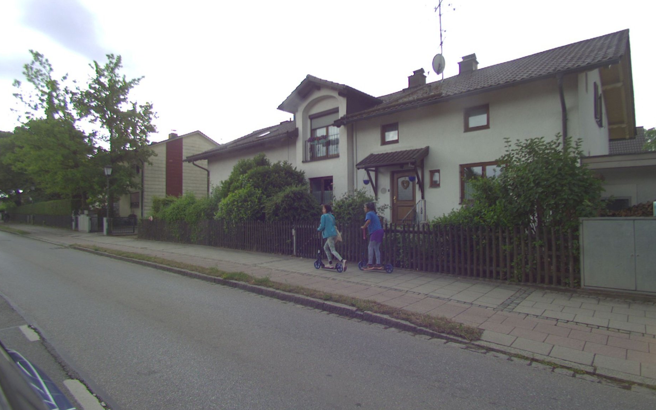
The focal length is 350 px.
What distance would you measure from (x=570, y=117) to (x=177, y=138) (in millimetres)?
29464

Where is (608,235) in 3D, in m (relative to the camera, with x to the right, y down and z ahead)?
(4.41, 0.46, 5.67)

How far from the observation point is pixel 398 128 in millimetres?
13161

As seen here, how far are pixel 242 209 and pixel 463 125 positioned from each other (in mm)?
7804

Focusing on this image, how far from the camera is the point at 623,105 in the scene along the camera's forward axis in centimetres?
1506

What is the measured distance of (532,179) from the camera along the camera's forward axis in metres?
6.44

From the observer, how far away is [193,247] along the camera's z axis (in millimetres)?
13607

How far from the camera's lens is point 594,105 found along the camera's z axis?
469 inches

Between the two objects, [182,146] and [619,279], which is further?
[182,146]

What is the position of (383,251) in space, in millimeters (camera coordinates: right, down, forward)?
(1202, 966, 7646)

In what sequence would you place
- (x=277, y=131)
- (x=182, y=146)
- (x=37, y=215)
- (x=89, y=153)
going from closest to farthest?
1. (x=277, y=131)
2. (x=89, y=153)
3. (x=182, y=146)
4. (x=37, y=215)

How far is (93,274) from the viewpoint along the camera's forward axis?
8.26m

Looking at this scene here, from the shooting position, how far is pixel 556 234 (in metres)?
6.08

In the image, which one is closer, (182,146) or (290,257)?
(290,257)

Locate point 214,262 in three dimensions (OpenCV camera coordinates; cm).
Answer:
(-316, 154, 974)

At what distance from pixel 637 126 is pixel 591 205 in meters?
14.1

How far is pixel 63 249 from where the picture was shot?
47.8 feet

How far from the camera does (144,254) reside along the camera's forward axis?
1153 cm

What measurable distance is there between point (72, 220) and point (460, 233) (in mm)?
29285

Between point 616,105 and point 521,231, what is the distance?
13.1 m

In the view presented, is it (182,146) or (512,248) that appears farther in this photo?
(182,146)

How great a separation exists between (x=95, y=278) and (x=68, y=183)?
21.4m

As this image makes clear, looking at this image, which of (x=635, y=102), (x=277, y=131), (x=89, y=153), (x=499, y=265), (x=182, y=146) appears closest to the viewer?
(x=499, y=265)
